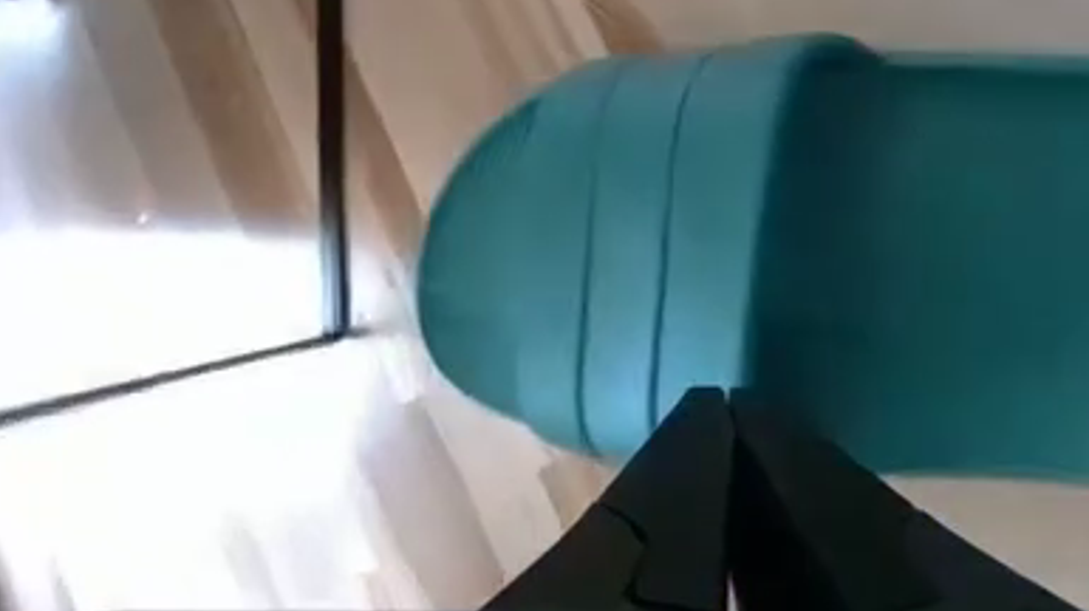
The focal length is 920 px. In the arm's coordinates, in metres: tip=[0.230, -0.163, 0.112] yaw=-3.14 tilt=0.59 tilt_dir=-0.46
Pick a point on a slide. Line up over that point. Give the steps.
Slide: at (1022, 270)
Going straight down, the gripper lands at: (912, 346)
Gap right in the picture ≈ 0.018 m
Gap up in the picture ≈ 0.014 m
Picture right, in the arm's axes = (cos(yaw), sin(yaw)) = (cos(-3.14), sin(-3.14)) = (-1.000, -0.002)
Picture up, in the arm's axes = (-sin(yaw), cos(yaw)) = (0.002, -1.000)
Move = gap right · picture right + gap up · picture up = 0.018 · (-1.000, -0.002) + 0.014 · (0.002, -1.000) = (-0.018, -0.014) m
New position = tip + move = (0.230, -0.163) + (-0.018, -0.014) = (0.212, -0.177) m
Length of the move = √((-0.018)² + (-0.014)²) = 0.023 m
Lined up already (within 0.02 m)? 0.023 ≥ 0.02, so no
